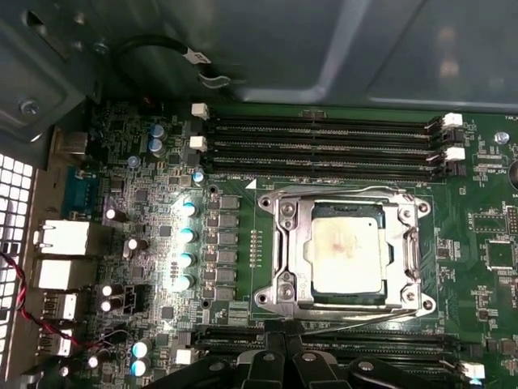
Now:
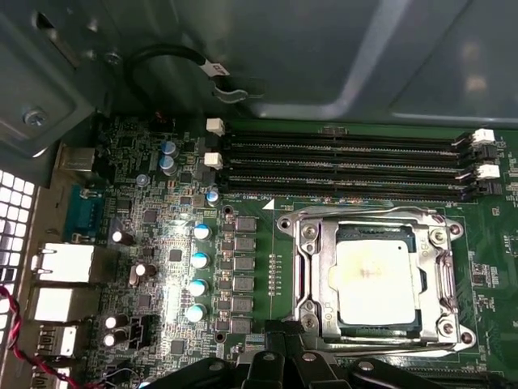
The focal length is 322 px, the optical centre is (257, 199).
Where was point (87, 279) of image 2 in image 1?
[84, 253]
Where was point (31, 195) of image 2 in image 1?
[30, 177]
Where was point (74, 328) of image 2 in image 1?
[74, 295]
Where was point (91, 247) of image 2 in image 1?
[87, 224]
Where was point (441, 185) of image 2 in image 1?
[413, 166]
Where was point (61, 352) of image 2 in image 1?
[64, 316]
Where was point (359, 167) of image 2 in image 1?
[336, 149]
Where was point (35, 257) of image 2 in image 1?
[36, 232]
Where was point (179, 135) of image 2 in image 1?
[167, 119]
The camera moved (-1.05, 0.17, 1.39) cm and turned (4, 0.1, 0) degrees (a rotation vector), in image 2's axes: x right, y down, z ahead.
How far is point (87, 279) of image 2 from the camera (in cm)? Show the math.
In image 1: (84, 253)
Lens distortion: small
Without the rotation = (84, 253) rotated by (-4, -0.1, 0) degrees = (81, 276)
Disparity in x = 81 − 87 = -6 px, too small to triangulate
Depth by eye ≈ 14.3 cm
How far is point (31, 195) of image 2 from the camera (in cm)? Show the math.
In image 1: (30, 177)
Lens distortion: small
Without the rotation = (30, 177) rotated by (-4, -0.1, 0) degrees = (30, 200)
Disparity in y = 200 − 195 = 5 px, too small to triangulate
Depth by eye ≈ 14.2 cm
